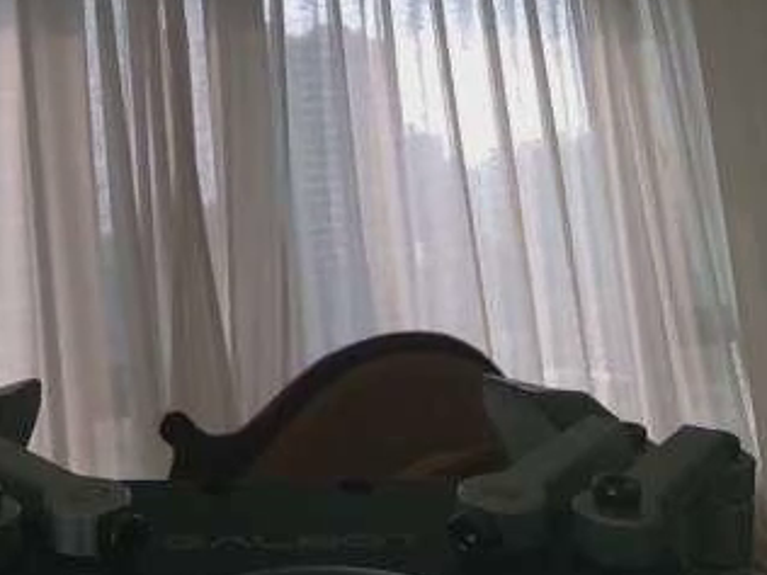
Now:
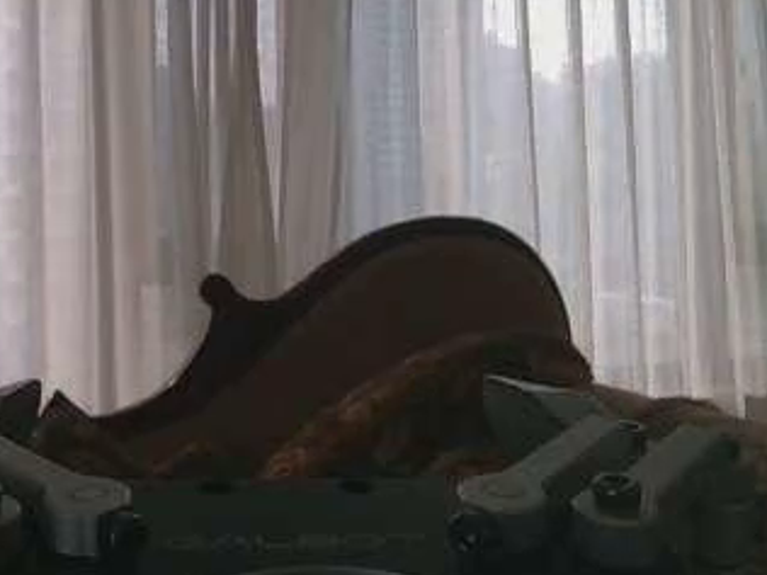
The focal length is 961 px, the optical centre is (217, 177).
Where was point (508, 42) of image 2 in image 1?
[441, 148]
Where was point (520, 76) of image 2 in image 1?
[456, 180]
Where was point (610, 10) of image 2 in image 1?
[535, 110]
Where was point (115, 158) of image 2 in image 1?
[60, 291]
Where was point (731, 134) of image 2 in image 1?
[661, 222]
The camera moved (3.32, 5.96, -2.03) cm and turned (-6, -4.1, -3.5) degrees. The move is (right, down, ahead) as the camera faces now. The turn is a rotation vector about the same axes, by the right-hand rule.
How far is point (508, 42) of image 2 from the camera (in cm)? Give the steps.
Same point in image 1: (441, 148)
Lens distortion: small
Without the rotation = (441, 148) rotated by (6, 4.1, 3.5) degrees = (522, 61)
Parallax in y = 61 - 42 = 19 px
Pixels from centre = 61 - 177 = -116 px
Depth = (focal length × move down - pixels from centre × move ahead) / parallax = (961 × 5.96 - (-116) × (-2.03)) / 19 = (5727.56 - 235.48) / 19 = 5492.08 / 19 = 289.1 cm
